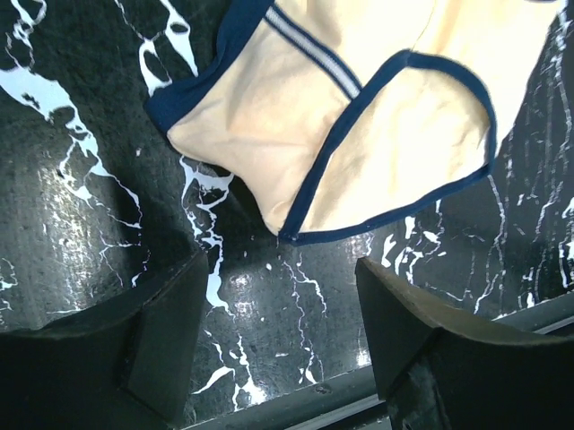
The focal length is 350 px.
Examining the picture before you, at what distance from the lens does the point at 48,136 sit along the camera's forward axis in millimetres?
142

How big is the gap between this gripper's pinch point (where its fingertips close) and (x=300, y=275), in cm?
5.0

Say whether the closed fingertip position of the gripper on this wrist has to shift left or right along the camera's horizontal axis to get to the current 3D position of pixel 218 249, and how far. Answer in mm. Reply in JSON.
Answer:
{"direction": "left", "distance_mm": 33}

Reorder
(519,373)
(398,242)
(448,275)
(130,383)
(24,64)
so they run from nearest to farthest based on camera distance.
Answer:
(519,373) → (130,383) → (24,64) → (398,242) → (448,275)

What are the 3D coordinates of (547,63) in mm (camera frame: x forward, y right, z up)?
(237, 178, 107)

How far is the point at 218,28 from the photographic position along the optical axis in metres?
0.158

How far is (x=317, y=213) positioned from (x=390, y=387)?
0.101m

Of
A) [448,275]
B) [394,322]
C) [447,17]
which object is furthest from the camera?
[448,275]

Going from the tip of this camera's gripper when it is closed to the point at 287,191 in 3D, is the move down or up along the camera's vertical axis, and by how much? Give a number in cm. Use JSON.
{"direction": "up", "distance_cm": 3.2}

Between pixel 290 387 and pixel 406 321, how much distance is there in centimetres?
14.2

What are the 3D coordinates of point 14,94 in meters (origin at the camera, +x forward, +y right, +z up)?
(0.136, -0.108, 0.049)

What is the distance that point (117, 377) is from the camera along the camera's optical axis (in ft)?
0.226

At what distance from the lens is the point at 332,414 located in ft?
0.743

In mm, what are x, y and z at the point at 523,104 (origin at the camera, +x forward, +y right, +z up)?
(236, 161, 78)

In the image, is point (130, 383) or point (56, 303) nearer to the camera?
point (130, 383)

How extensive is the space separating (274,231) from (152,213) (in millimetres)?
58

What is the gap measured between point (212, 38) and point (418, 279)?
18.5cm

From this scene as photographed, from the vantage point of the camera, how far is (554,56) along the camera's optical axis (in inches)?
9.40

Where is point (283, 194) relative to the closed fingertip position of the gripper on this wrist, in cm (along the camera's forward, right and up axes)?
(1.3, 0.0, 3.0)

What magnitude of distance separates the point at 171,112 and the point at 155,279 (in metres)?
0.082

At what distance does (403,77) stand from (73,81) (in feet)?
0.515

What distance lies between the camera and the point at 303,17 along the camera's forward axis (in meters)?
0.155

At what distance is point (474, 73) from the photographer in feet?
0.657

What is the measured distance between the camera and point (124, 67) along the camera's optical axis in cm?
14.8

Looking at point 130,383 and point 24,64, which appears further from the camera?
point 24,64

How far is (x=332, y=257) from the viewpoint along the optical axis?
20.2cm

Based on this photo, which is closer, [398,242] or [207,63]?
[207,63]
